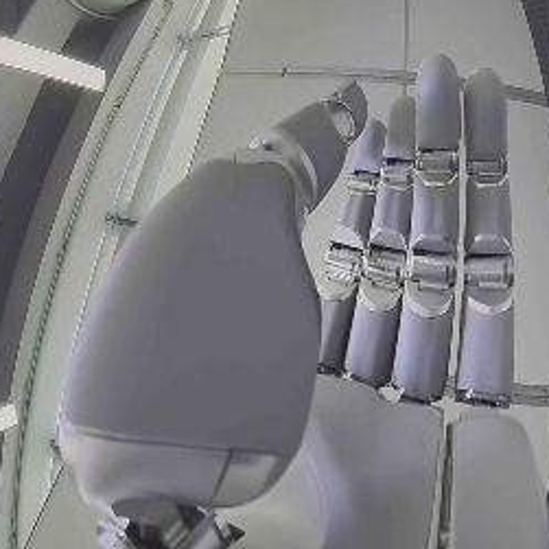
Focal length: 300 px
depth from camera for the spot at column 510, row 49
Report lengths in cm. 81.4 cm
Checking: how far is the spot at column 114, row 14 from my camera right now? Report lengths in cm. 158.9 cm
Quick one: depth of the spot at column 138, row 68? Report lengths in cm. 161.3 cm
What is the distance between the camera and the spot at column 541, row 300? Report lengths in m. 0.743 m
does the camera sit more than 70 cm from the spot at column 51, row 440 yes
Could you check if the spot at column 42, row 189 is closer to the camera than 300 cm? yes
